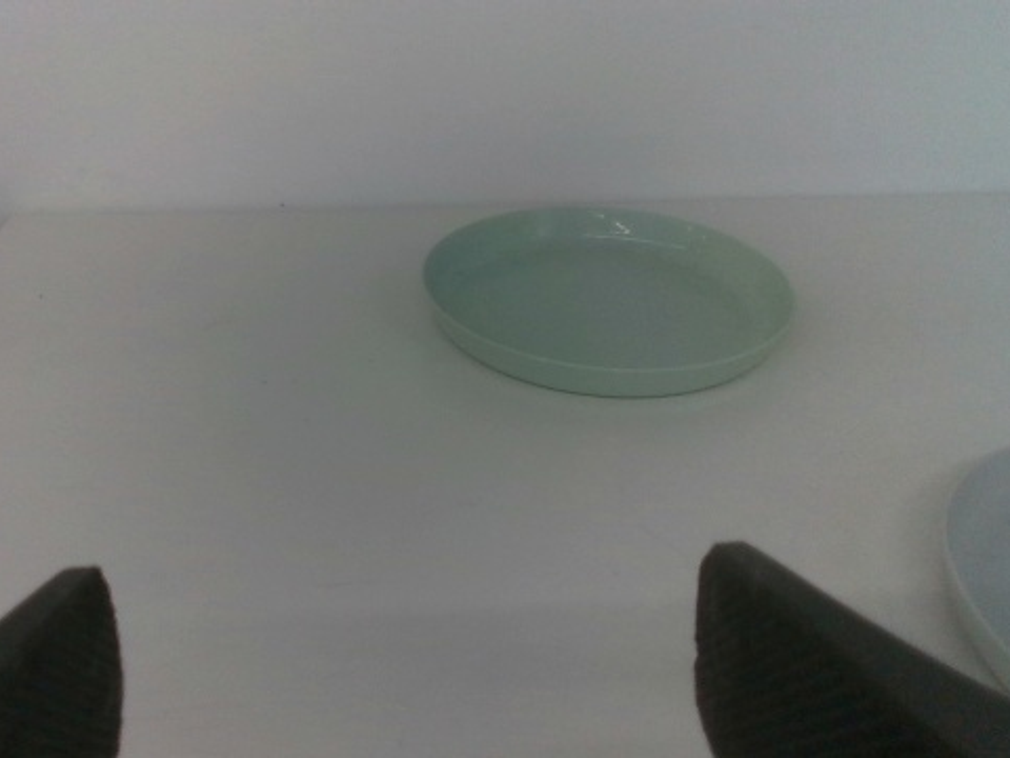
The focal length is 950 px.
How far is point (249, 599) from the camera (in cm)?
33.0
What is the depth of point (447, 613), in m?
0.322
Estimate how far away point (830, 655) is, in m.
0.087
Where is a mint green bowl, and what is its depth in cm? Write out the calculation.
Pixel: (607, 302)
Opposite edges: (428, 292), (792, 312)
Size in pixels = sqrt((792 - 428)**2 + (312 - 292)**2) = 365 px
True size ~ 18.1 cm
Depth = focal length * true size / size in pixels = 950 * 18.1 / 365 = 47.1 cm
